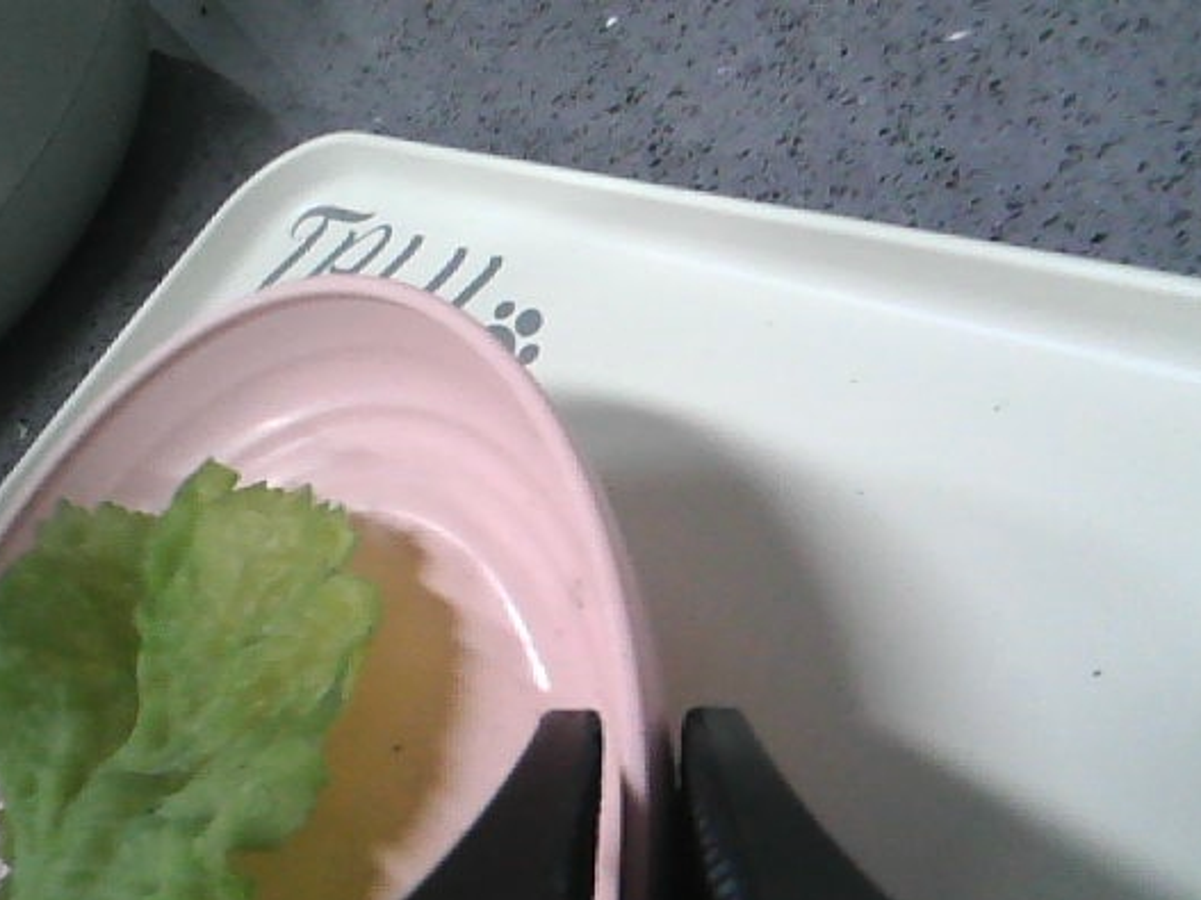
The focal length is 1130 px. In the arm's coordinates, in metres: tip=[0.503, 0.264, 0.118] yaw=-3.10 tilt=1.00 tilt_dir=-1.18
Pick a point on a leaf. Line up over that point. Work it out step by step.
Leaf: pixel (167, 661)
Going straight down, the gripper lands at: (644, 791)
Error right in the picture ≈ -0.093 m
Error up in the picture ≈ 0.037 m
Picture right, in the arm's axes = (cos(yaw), sin(yaw)) = (cos(-3.10), sin(-3.10)) = (-0.999, -0.042)
Picture up, in the arm's axes = (-sin(yaw), cos(yaw)) = (0.042, -0.999)
Move = error right × picture right + error up × picture up = -0.093 × (-0.999, -0.042) + 0.037 × (0.042, -0.999) = (0.094, -0.033) m
New position = tip + move = (0.503, 0.264) + (0.094, -0.033) = (0.597, 0.231) m
Distance to move = √(0.094² + (-0.033)²) = 0.100 m
Already lined up (within 0.02 m)? 0.100 ≥ 0.02, so no
